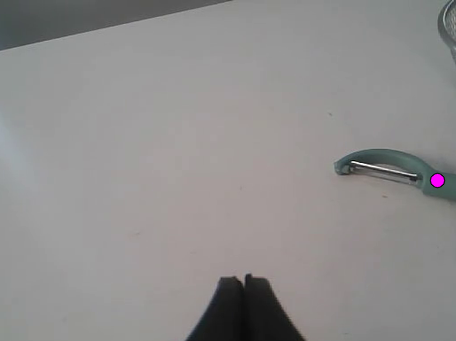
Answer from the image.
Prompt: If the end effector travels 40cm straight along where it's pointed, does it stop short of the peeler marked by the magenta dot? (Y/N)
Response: N

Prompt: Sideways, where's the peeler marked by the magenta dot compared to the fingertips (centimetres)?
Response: Right by 13.4cm

